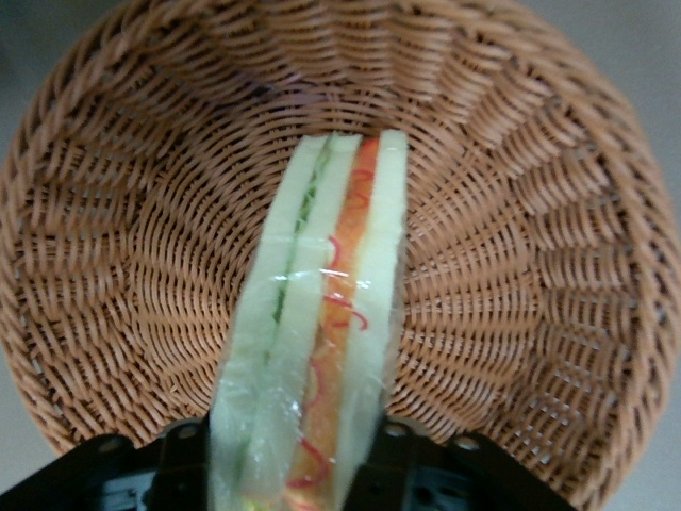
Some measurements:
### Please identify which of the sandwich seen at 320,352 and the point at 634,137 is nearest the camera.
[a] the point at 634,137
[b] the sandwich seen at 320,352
b

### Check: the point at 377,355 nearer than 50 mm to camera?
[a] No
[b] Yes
a

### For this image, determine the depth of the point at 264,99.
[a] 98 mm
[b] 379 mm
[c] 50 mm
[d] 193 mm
d

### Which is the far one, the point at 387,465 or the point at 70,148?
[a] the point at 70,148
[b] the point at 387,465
a

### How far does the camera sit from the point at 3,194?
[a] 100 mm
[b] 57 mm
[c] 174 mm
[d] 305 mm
c

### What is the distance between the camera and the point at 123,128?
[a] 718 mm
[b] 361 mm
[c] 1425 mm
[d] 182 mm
d

